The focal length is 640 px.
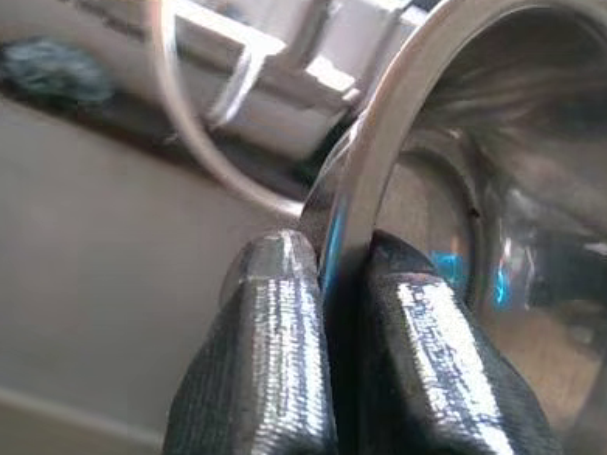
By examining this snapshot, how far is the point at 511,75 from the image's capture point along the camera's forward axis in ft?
0.482

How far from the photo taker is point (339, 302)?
0.087 meters

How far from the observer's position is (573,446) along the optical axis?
163 millimetres

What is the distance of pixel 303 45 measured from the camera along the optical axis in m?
0.376

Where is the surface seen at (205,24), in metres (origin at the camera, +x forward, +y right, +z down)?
(0.361, -0.058, -0.122)

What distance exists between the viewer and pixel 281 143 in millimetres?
445

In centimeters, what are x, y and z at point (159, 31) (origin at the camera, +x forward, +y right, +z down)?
(34.4, -8.2, -11.2)

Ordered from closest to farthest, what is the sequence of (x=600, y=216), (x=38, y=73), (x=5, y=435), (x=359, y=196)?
(x=359, y=196), (x=600, y=216), (x=38, y=73), (x=5, y=435)

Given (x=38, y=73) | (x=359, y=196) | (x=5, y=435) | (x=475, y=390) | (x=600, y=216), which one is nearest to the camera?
(x=475, y=390)

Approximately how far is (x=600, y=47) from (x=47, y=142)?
32.5cm

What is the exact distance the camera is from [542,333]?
6.97 inches

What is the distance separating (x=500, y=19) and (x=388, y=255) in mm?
51

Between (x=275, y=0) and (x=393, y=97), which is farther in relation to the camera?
(x=275, y=0)

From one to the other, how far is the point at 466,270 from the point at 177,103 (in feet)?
0.755

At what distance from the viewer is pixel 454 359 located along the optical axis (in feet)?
0.216

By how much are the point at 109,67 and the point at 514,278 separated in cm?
31.0

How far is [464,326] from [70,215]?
1.197ft

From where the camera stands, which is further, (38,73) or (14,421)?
(14,421)

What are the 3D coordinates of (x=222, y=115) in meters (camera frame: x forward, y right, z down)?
(0.348, -0.046, -0.064)

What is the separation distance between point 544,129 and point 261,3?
0.289 m

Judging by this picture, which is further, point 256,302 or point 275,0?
point 275,0

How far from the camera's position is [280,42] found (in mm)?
391

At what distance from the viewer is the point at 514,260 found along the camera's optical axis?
7.04 inches
